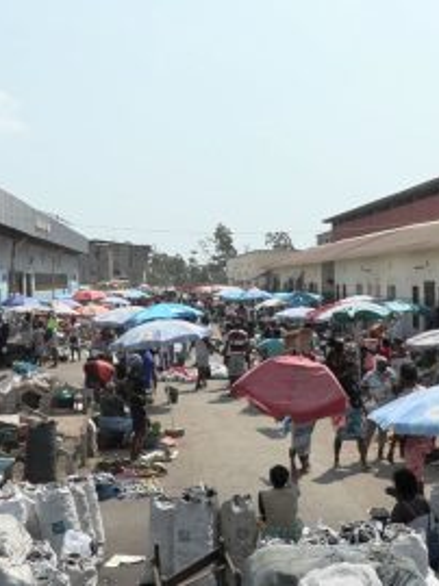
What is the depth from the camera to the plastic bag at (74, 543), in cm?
886.7
